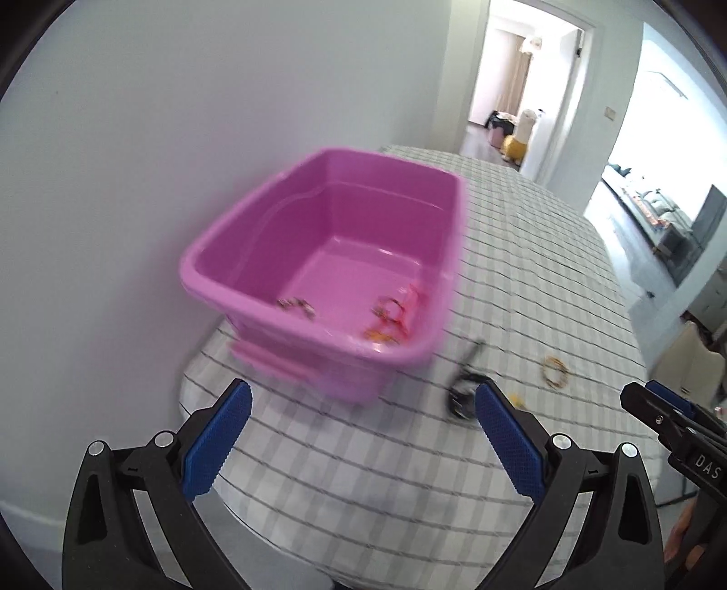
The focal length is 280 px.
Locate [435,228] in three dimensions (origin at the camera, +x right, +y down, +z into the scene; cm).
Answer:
(12.0, -12.6, 44.7)

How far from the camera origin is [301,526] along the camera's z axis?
0.762 ft

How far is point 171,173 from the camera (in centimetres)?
22.4

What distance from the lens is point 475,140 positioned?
3.605 m

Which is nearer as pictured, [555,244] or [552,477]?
[552,477]

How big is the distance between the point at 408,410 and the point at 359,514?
0.480 ft

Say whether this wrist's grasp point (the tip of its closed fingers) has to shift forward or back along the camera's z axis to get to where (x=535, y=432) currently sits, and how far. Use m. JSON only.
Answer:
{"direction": "back", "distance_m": 0.062}

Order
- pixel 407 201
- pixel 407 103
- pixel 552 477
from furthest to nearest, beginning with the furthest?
pixel 407 103 → pixel 407 201 → pixel 552 477

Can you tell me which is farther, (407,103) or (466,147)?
(466,147)

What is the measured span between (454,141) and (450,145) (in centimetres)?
5.4

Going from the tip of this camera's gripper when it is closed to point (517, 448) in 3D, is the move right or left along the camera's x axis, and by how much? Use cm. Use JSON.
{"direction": "right", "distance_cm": 4.9}

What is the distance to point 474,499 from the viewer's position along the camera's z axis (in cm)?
26.0

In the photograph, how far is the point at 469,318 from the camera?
0.438 metres

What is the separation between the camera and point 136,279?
9.01 inches

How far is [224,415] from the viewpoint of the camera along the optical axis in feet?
0.269

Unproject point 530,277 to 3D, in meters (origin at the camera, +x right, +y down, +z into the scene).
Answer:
(0.358, -0.056, 0.519)

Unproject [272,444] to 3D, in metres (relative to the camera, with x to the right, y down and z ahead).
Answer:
(-0.109, 0.169, 0.293)

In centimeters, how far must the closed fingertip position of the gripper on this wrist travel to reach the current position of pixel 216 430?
7.3

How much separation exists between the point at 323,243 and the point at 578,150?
2166 millimetres

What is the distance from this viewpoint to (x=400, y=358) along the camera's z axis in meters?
0.178

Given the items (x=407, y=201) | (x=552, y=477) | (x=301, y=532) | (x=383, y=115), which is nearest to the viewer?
(x=552, y=477)

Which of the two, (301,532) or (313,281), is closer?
(301,532)

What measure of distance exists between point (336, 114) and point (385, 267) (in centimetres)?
35.7

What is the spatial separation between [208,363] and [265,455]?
0.512 feet

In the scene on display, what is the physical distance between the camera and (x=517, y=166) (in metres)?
3.051

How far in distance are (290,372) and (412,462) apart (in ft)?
0.649

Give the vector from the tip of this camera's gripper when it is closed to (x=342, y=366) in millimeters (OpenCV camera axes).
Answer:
(-18, 19, 104)
